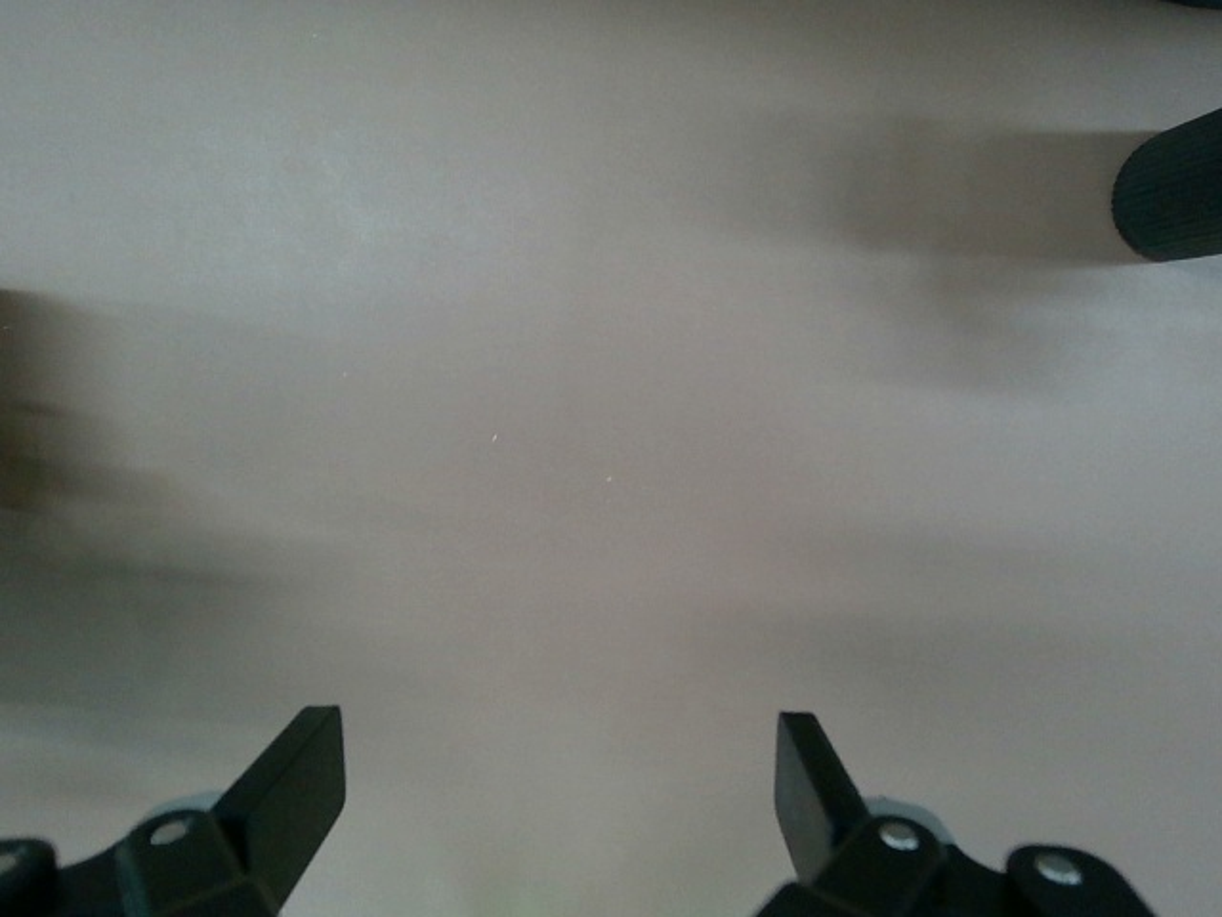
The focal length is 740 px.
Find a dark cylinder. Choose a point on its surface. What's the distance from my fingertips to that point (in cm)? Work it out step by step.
Where the fingertips would meet: at (567, 730), depth ≈ 16.4 cm
Dark cylinder: at (1169, 188), depth ≈ 48.1 cm
Forward = object depth − fingertip depth = 48.1 − 16.4 = 31.7 cm
Right of the fingertips ≈ 37.4 cm
Down from the fingertips ≈ -23.9 cm
Straight-line distance = √(forward² + right² + down²) = √(31.7² + 37.4² + (-23.9)²) = 54.5 cm
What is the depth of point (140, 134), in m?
0.569
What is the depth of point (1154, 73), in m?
0.540
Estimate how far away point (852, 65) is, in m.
0.546
